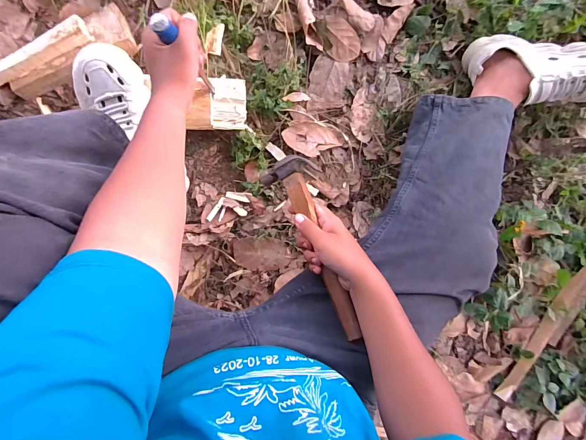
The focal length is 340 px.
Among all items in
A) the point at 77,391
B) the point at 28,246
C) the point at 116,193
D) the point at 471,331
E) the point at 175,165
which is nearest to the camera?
the point at 77,391

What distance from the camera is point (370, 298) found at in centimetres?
44.5

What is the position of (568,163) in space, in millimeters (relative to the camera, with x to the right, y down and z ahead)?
(639, -132, 795)

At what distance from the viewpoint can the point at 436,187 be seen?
0.568 m

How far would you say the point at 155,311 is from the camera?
264mm

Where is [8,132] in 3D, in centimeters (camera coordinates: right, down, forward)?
(-28.5, -8.8, 34.4)

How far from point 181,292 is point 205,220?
6.22 inches

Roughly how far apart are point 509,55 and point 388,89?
0.742 feet

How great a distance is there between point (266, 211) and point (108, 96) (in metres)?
0.339

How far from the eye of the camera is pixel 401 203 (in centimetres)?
56.7

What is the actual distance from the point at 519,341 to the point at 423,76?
2.183 feet

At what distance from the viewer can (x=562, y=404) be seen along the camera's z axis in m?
0.848

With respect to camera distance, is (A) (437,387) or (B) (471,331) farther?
(B) (471,331)

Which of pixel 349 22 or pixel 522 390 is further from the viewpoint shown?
pixel 522 390

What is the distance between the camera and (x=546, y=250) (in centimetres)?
76.5

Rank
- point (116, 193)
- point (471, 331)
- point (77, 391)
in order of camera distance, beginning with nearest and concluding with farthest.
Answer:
1. point (77, 391)
2. point (116, 193)
3. point (471, 331)

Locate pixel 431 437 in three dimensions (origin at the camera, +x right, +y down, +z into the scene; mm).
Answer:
(155, 242, 382)

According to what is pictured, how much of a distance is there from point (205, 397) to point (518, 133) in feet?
2.648

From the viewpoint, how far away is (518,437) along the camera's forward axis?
872 mm

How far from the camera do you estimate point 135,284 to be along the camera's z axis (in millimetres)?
258

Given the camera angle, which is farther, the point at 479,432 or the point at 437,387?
the point at 479,432

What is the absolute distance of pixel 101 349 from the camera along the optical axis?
8.24 inches

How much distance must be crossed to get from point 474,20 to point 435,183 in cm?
40.6
